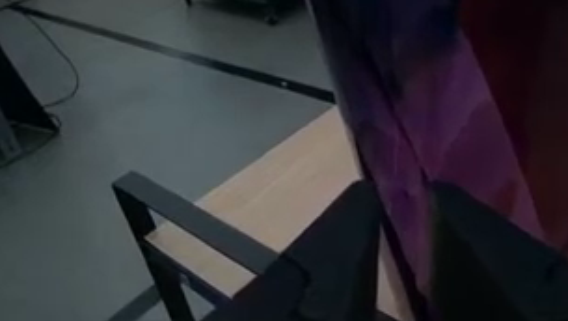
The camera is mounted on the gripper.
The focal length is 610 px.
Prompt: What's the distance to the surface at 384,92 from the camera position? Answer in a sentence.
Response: From the lens, the surface at 384,92 is about 0.12 meters away.

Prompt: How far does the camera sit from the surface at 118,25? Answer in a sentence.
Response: The surface at 118,25 is at a depth of 3.43 meters.

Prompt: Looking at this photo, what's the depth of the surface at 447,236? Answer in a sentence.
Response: From the look of it, the surface at 447,236 is 0.09 meters from the camera.

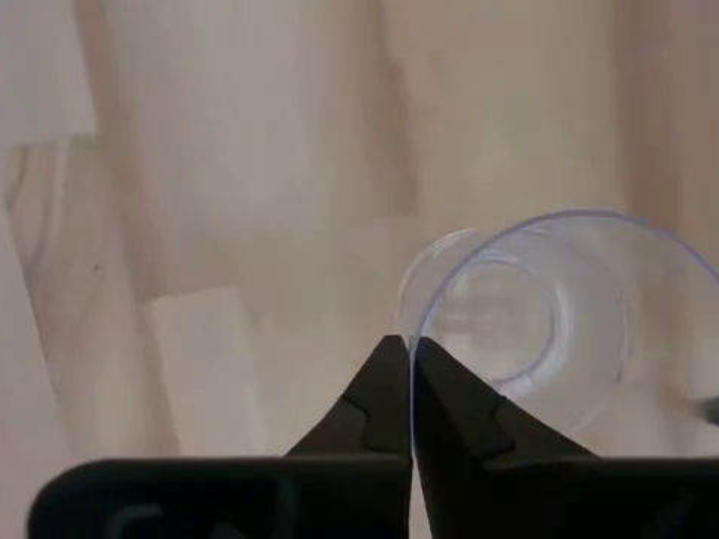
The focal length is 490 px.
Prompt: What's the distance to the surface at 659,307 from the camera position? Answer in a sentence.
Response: From the lens, the surface at 659,307 is about 0.25 meters away.

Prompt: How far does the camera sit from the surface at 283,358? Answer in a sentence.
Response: The surface at 283,358 is at a depth of 0.23 meters.

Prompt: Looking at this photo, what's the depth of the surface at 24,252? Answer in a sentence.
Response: From the look of it, the surface at 24,252 is 0.22 meters from the camera.

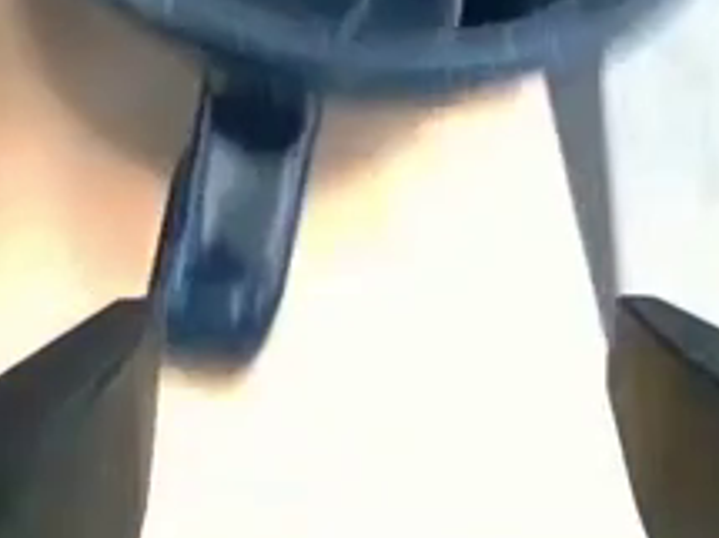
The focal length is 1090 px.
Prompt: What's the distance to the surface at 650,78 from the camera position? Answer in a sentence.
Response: From the lens, the surface at 650,78 is about 1.30 meters away.

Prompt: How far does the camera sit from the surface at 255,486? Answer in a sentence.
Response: The surface at 255,486 is at a depth of 0.19 meters.

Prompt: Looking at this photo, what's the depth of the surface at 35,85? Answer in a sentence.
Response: From the look of it, the surface at 35,85 is 0.19 meters from the camera.

